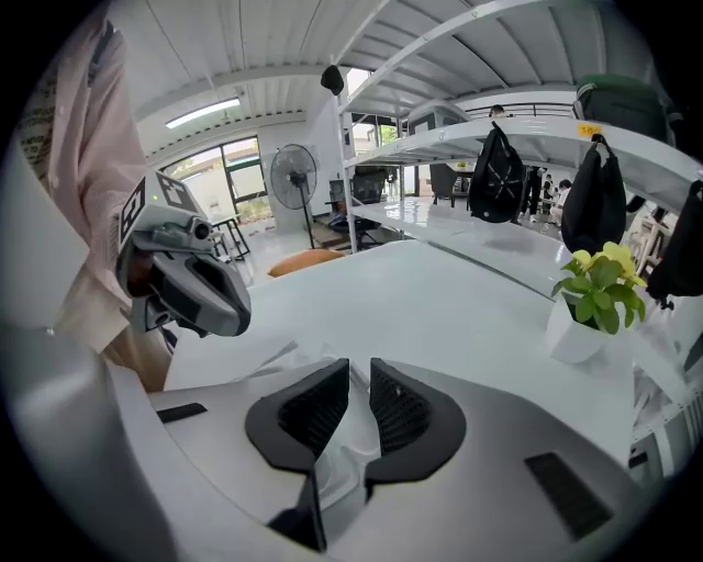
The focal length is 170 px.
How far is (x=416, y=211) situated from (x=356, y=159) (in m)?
0.531

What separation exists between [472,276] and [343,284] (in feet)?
0.912

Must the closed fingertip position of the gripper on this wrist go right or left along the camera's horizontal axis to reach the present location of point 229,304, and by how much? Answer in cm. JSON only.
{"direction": "left", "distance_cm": 9.7}

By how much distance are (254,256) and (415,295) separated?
304.3cm

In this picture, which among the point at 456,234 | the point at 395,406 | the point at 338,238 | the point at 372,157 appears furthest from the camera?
the point at 338,238

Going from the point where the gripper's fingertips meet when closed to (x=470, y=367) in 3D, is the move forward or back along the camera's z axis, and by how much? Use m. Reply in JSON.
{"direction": "forward", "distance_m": 0.051}

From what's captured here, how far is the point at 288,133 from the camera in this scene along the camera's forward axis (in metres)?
2.910

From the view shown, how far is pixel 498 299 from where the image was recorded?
244 mm

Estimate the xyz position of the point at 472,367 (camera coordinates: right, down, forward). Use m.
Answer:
(0.133, 0.102, 0.157)

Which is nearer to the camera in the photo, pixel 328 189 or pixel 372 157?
pixel 372 157

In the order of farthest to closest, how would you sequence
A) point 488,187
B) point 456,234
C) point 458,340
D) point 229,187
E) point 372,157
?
point 229,187
point 372,157
point 456,234
point 488,187
point 458,340

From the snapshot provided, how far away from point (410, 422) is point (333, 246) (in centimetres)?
229.7

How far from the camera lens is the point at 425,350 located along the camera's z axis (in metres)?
0.189

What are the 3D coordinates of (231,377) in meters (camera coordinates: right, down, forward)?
(-0.167, 0.129, 0.168)

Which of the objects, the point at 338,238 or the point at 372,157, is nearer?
the point at 372,157

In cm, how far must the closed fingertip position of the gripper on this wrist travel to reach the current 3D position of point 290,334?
16.1

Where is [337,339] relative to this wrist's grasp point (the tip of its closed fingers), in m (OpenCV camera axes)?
(-0.021, 0.030, 0.113)

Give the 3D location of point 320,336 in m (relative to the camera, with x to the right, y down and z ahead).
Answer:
(-0.054, 0.082, 0.227)

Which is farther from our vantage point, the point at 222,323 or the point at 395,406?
the point at 222,323

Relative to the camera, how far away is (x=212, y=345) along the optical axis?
0.214 meters

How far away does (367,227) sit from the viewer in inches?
67.82

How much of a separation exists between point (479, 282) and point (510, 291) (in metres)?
0.064

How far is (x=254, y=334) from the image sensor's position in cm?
23.5

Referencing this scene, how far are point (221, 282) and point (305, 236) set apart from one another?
3.316 metres

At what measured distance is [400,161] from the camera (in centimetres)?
107.4

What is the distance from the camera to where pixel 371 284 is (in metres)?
0.329

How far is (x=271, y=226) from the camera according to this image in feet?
11.839
